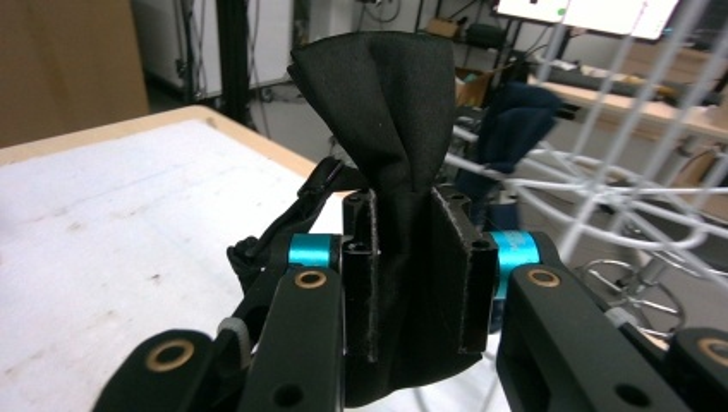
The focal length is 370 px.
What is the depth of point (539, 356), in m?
0.058
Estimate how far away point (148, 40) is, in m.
2.105
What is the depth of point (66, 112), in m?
1.665
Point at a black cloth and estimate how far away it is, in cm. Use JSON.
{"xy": [373, 78], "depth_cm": 10.1}
